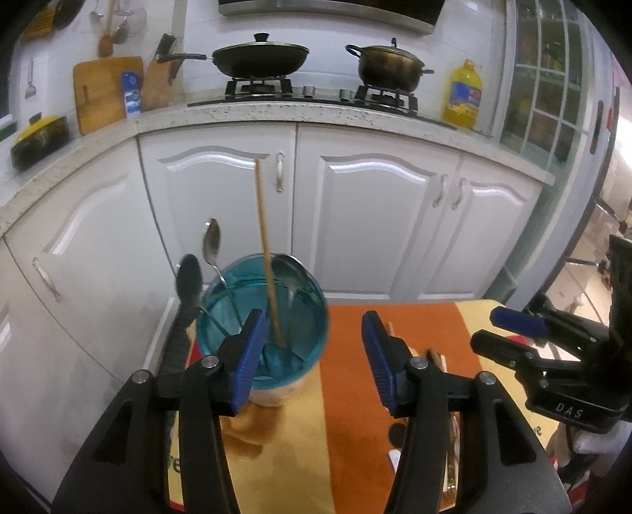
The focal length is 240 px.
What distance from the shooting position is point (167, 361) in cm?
70.3

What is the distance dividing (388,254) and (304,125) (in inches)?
18.71

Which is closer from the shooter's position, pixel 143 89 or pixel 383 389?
pixel 383 389

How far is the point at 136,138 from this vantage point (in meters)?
0.479

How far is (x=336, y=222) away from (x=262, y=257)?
1.578ft

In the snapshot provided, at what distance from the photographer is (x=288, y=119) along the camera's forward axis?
479 mm

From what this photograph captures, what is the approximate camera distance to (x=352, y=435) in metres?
0.227

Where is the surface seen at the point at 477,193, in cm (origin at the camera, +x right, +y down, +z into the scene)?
(51.2, -20.1, 60.9)

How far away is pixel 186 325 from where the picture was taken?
0.835 metres

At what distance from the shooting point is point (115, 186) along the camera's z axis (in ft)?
1.442

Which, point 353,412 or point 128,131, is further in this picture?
point 128,131

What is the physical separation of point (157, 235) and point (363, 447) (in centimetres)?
80.7

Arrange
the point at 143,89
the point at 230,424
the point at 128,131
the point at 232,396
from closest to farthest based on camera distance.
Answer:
the point at 232,396 → the point at 230,424 → the point at 128,131 → the point at 143,89

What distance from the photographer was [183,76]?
781 millimetres

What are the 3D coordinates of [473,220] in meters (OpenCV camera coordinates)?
(0.534, -0.126, 0.676)

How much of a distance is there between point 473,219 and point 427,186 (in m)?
0.229

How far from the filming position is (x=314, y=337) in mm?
218

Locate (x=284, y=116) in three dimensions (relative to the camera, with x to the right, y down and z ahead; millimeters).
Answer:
(-61, -316, 474)

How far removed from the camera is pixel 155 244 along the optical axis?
687 mm

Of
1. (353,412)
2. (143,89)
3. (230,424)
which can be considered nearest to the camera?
(230,424)

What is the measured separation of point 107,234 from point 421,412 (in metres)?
0.663

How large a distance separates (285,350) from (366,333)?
171 mm

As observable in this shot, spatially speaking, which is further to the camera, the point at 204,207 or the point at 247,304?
the point at 204,207
